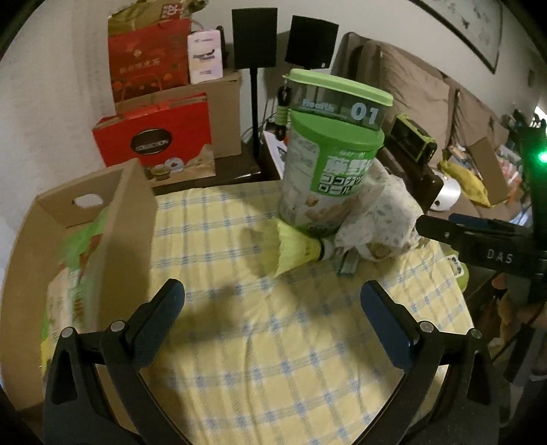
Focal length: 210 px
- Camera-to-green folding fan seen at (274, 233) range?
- No green folding fan in this image
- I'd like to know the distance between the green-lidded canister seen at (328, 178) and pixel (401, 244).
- 4.7 in
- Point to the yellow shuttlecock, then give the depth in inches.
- (297, 248), 8.3 in
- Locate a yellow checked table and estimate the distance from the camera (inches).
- (260, 342), 7.2 in
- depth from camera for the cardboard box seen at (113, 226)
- 5.7 in
